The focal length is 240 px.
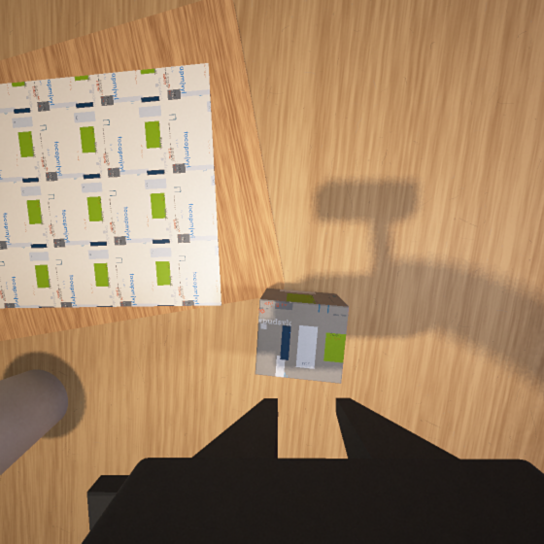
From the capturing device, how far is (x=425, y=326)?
21.6cm

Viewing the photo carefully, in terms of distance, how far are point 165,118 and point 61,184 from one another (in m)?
0.117

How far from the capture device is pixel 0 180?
0.233 meters

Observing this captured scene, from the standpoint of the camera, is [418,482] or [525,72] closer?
[418,482]

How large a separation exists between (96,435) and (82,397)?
0.043 m

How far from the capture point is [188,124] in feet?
0.700

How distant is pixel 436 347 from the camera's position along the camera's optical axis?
21.7 cm

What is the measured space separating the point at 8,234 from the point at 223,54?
26.4 centimetres

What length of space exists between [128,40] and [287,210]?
20.1cm

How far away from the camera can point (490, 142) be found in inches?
7.77

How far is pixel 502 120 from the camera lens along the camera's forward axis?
0.195m

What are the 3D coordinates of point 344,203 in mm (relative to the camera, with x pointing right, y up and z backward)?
(63, 59, -211)

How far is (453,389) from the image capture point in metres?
0.219

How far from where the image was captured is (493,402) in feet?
0.714

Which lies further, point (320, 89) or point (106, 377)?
point (106, 377)

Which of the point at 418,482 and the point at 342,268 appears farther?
the point at 342,268

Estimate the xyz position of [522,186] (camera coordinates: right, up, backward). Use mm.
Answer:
(204, 70, -198)
